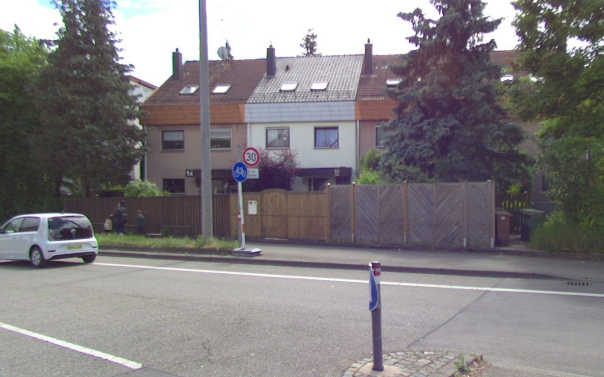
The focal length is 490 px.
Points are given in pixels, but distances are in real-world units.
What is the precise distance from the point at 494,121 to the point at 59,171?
25.1 metres

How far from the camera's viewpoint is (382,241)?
14917 mm

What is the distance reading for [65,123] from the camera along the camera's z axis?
25355mm

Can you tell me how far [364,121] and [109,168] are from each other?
525 inches

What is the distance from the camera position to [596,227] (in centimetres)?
1157

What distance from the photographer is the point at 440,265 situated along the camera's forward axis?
36.6 ft

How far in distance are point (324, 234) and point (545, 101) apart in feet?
25.8

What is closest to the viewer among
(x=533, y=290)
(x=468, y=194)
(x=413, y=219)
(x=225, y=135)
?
(x=533, y=290)

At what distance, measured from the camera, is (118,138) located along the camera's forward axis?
27189 mm

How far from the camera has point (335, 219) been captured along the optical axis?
52.7 ft

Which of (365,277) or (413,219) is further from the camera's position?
(413,219)

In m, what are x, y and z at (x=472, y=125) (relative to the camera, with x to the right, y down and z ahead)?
(5.53, -2.00, 15.48)

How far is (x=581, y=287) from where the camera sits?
8453mm

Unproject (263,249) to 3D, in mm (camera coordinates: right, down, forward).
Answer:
(-1230, 1938, 16213)

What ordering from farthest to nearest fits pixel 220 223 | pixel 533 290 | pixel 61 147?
pixel 61 147 → pixel 220 223 → pixel 533 290

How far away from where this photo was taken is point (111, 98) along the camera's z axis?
25.3 meters

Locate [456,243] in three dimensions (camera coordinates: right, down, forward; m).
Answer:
(4.39, 1.50, 13.43)

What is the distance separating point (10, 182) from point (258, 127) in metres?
14.7

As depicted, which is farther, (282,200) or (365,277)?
(282,200)

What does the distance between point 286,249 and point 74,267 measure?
604 centimetres

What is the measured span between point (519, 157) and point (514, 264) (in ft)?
19.4

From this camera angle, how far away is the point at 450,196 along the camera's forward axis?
44.6 ft

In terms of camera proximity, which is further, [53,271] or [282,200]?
[282,200]
